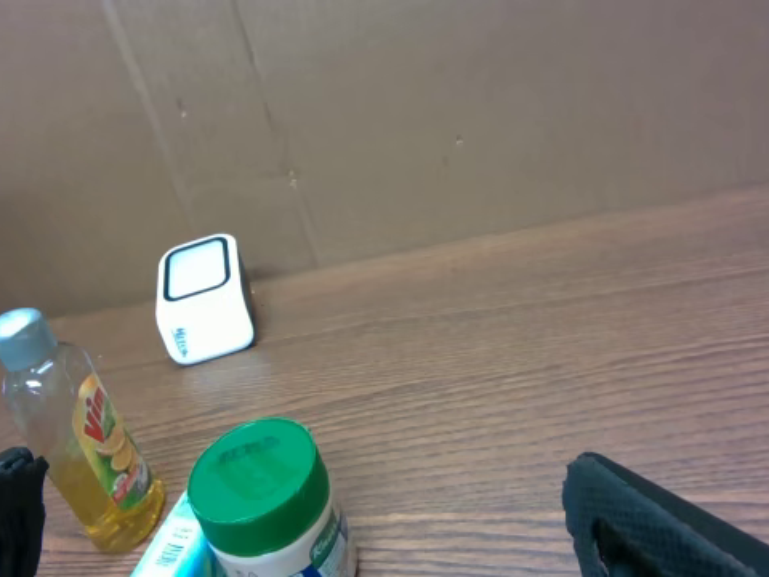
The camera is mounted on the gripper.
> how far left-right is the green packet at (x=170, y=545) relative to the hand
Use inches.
Something like 3.0 in left.
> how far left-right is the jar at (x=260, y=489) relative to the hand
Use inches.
Something like 1.1 in left.
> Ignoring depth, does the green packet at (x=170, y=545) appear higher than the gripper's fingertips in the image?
No.
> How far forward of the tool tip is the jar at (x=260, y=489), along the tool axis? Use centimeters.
Around 10.5 cm to go.
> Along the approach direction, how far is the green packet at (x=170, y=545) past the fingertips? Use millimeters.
Something like 113 mm.
